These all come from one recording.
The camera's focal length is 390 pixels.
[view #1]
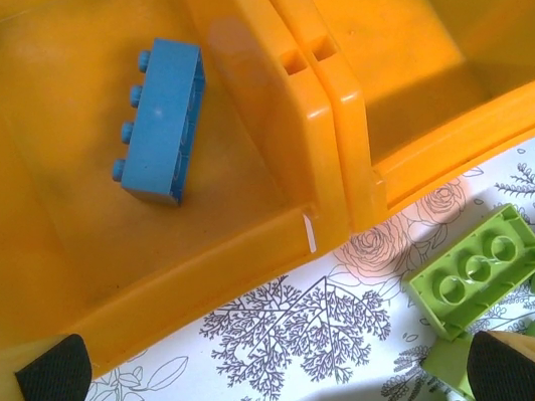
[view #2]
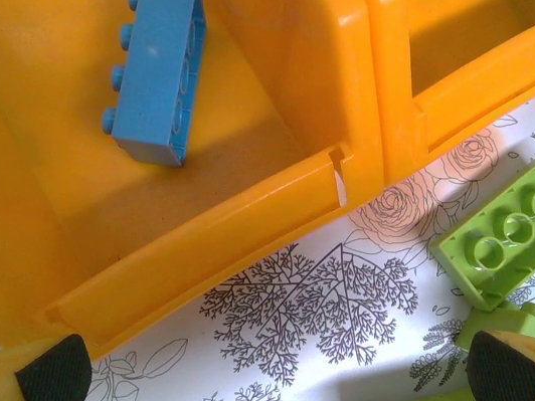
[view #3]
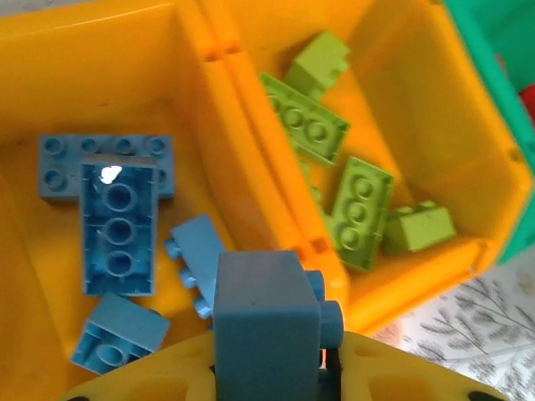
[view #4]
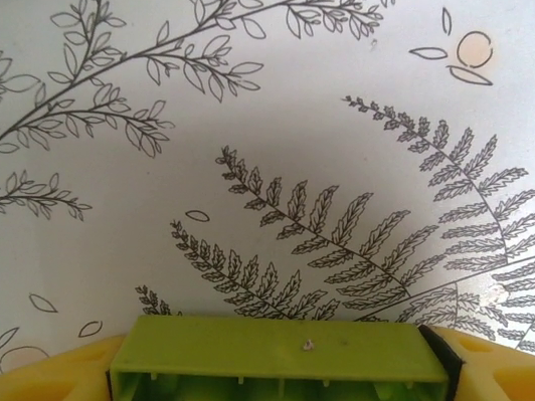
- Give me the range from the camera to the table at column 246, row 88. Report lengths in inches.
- 3.2 in
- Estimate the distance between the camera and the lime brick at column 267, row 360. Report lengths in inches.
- 3.0 in
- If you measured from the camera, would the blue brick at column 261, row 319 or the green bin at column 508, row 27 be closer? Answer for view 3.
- the blue brick
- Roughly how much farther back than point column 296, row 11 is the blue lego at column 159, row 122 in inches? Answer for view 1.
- 1.4 in
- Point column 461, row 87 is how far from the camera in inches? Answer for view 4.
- 3.3 in
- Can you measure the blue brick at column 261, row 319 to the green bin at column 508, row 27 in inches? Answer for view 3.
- 12.3 in
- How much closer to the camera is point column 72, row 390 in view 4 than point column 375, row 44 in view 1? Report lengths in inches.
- 5.3 in
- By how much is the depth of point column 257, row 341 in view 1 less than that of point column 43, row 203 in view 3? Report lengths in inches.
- 1.1 in
